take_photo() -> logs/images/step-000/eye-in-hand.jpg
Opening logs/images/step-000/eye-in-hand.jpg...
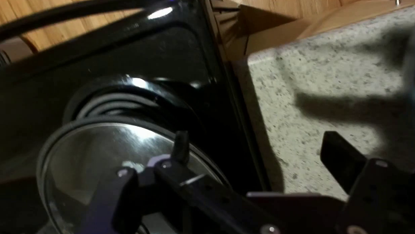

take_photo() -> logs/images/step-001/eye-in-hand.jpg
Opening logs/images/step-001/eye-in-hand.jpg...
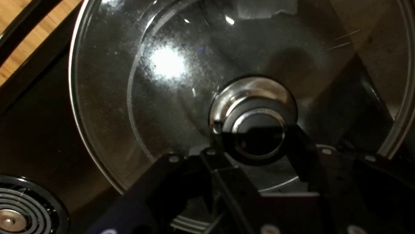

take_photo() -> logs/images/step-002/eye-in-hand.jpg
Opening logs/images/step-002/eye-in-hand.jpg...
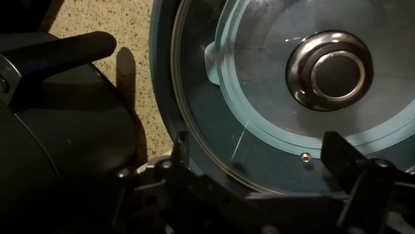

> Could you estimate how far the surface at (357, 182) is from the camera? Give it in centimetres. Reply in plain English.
The distance between the lens and the surface at (357, 182) is 9.8 cm.
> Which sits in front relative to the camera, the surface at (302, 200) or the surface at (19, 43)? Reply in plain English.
Out of the surface at (302, 200) and the surface at (19, 43), closest to the camera is the surface at (302, 200).
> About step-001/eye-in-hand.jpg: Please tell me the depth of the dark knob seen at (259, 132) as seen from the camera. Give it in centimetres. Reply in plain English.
Along the camera's viewing axis, the dark knob seen at (259, 132) is 15.2 cm out.
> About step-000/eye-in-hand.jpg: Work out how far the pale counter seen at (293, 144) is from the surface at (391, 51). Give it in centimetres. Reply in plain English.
As the crow flies, the pale counter seen at (293, 144) to the surface at (391, 51) is 17.6 cm.
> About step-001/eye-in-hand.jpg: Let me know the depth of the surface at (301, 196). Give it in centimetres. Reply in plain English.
From where the picture was taken, the surface at (301, 196) is about 9.8 cm away.
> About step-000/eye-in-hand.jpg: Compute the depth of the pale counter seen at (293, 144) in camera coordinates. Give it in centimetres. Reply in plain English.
Relative to the camera, the pale counter seen at (293, 144) sits at a depth of 38.0 cm.
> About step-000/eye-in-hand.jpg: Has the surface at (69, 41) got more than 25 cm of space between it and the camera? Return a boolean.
True
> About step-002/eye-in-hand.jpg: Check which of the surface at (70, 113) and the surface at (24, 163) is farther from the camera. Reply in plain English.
Seen from the camera, of the surface at (70, 113) and the surface at (24, 163) the further one is the surface at (70, 113).
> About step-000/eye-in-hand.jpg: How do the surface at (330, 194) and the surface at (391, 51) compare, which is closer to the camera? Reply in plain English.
Comparing the surface at (330, 194) and the surface at (391, 51), the smaller distance from the camera belongs to the surface at (391, 51).
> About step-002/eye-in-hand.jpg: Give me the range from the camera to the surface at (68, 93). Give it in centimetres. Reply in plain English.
The range from the camera to the surface at (68, 93) is 31.5 cm.
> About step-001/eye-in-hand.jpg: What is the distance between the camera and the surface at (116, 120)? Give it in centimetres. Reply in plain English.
Relative to the camera, the surface at (116, 120) sits at a depth of 20.1 cm.
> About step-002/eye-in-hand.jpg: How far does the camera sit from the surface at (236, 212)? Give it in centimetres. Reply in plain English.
In camera coordinates, the surface at (236, 212) has a depth of 7.9 cm.
